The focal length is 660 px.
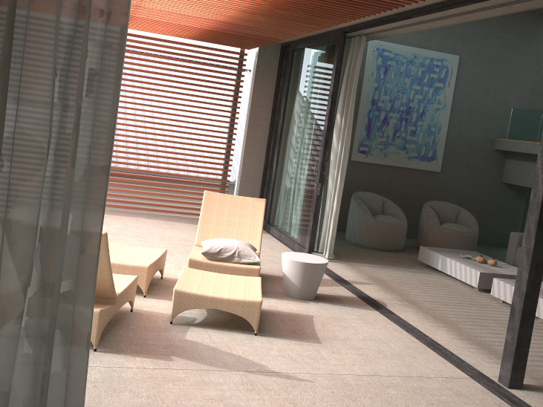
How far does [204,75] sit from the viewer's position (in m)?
10.3

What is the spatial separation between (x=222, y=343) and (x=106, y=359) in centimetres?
94

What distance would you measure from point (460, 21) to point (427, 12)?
0.66 meters

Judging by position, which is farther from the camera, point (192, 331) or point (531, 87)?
point (531, 87)

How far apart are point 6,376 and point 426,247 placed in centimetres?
789

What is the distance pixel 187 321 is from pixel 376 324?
5.90 feet

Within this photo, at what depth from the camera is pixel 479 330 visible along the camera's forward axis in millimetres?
6247

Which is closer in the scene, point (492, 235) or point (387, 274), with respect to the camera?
point (387, 274)

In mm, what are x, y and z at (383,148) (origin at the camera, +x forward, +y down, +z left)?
(11236, -950, -1918)

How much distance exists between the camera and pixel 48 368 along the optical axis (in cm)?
191

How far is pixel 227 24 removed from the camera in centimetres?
792

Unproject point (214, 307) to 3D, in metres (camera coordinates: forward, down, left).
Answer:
(5.14, 0.81, 0.45)

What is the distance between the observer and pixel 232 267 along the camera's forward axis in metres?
6.29

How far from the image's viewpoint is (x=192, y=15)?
24.8 feet

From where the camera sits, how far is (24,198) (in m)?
1.78

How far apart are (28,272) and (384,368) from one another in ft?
11.7

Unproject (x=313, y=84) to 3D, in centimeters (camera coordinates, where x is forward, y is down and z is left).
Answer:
(894, -163, -57)

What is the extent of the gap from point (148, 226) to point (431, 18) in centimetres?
474

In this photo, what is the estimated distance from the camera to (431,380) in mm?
4794

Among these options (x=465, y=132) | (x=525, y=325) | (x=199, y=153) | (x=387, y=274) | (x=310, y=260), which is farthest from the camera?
(x=199, y=153)

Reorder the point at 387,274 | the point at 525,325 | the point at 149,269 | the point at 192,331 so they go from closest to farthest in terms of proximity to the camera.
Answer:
the point at 525,325 → the point at 192,331 → the point at 149,269 → the point at 387,274

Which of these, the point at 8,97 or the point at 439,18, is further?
the point at 439,18

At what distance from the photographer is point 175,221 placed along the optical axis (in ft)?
32.6
